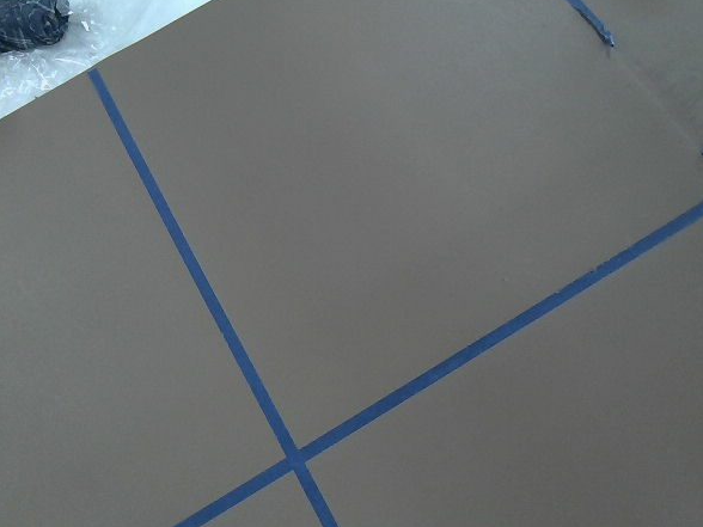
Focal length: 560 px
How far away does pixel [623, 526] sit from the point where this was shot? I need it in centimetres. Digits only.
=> 38.4
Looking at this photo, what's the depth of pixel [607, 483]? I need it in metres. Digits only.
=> 0.392
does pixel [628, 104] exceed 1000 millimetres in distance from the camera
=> no
